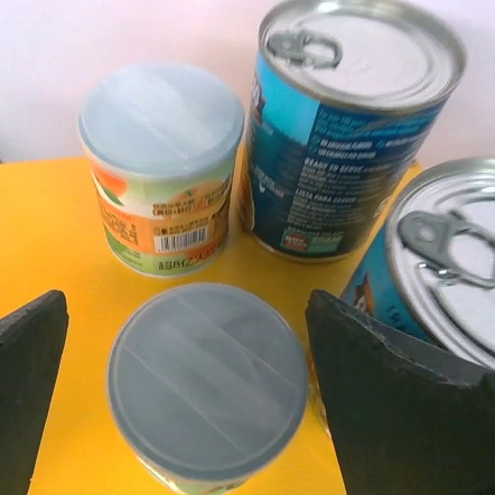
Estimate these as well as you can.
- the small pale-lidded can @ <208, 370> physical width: 6.6 centimetres
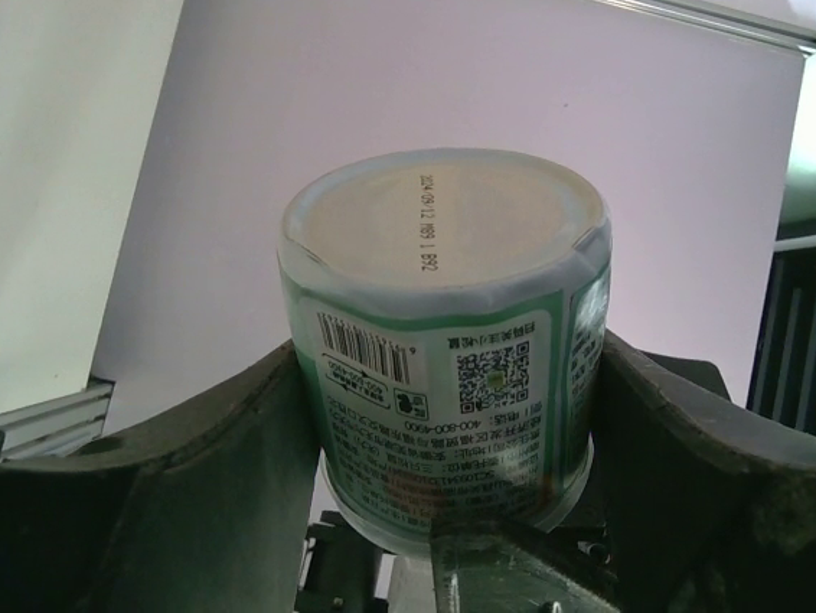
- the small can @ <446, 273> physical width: 5.7 centimetres
